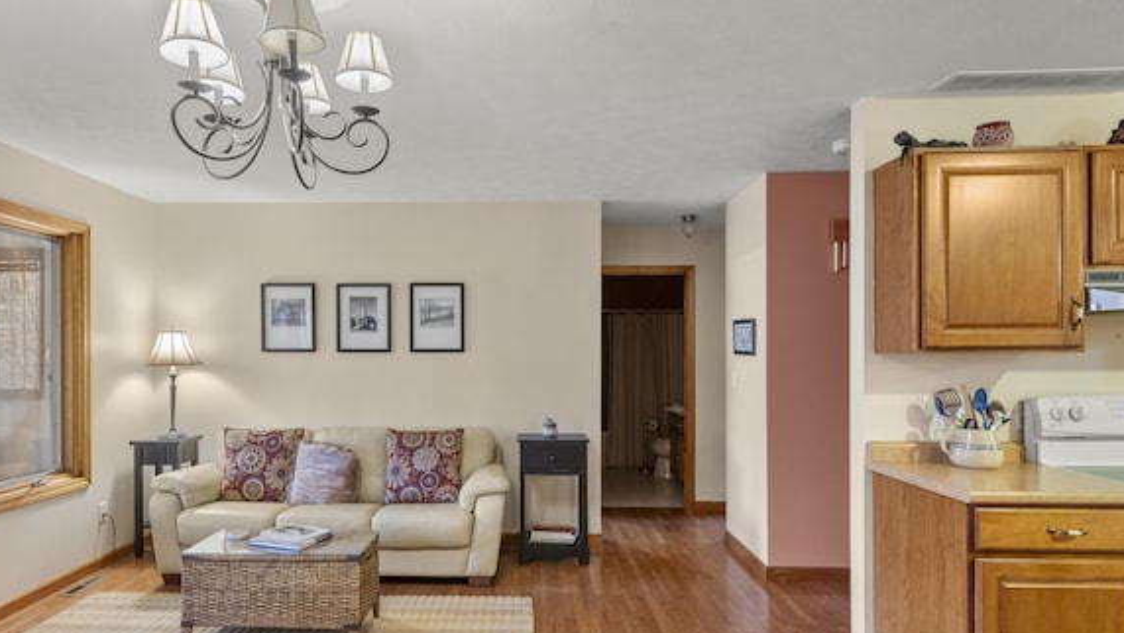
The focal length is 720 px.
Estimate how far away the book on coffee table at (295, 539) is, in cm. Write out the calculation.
Edge pixels: (248, 540), (330, 539)
Real size ≈ 38.0 cm
Size in the image = √((330 − 248)² + (540 − 539)²) = 82 px
Depth = focal length × real size / size in the image = 720 × 38.0 / 82 = 333.7 cm
